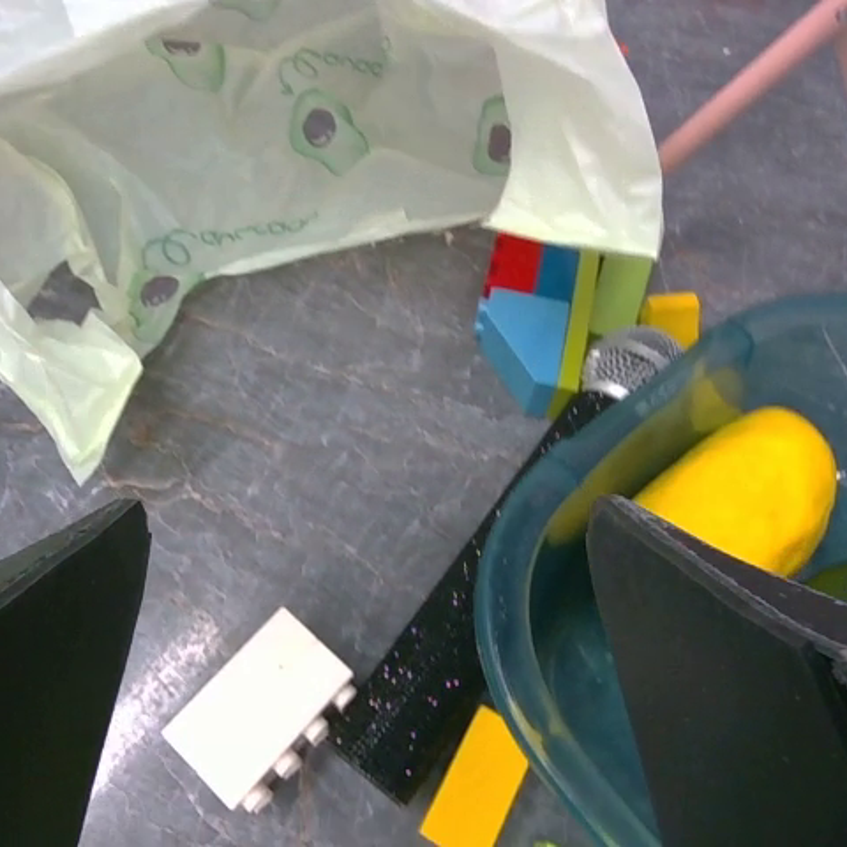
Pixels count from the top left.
Which one's closer to the fingers, the bag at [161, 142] or the smooth yellow fake fruit?

The smooth yellow fake fruit

